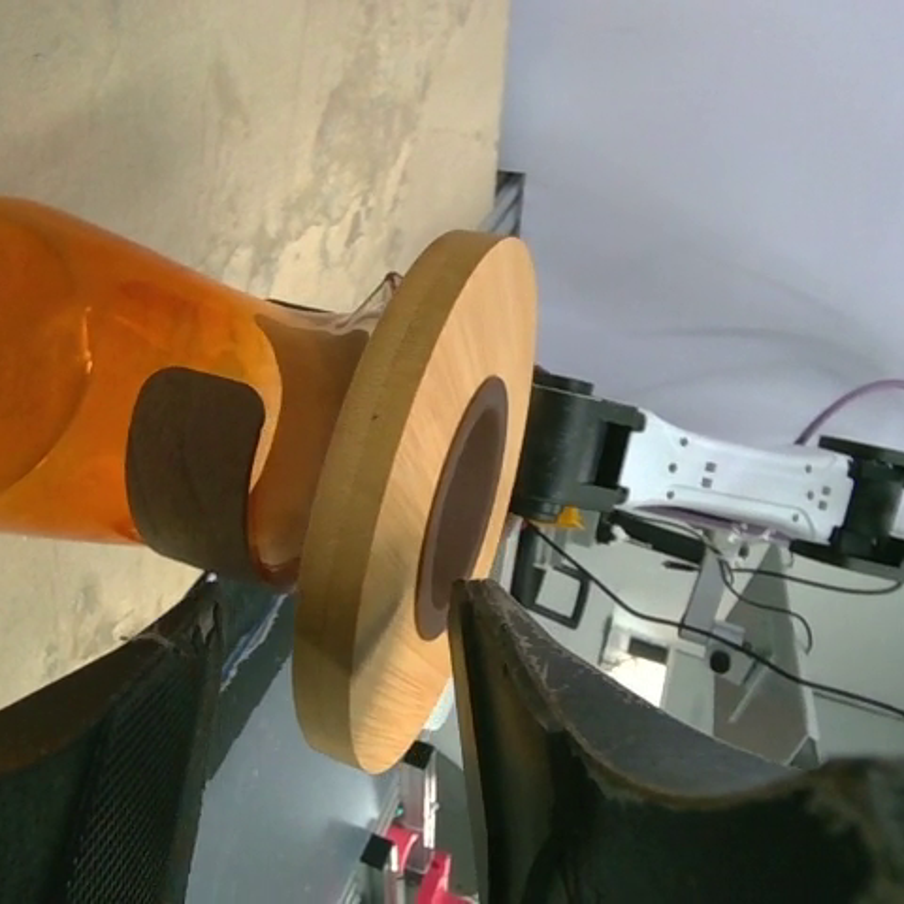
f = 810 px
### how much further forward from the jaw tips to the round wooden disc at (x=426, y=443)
17 millimetres

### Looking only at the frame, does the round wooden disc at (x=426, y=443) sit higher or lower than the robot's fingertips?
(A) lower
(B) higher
(B)

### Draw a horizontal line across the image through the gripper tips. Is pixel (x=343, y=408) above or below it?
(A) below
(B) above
(B)

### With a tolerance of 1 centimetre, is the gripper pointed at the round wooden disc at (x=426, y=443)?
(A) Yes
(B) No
(B)

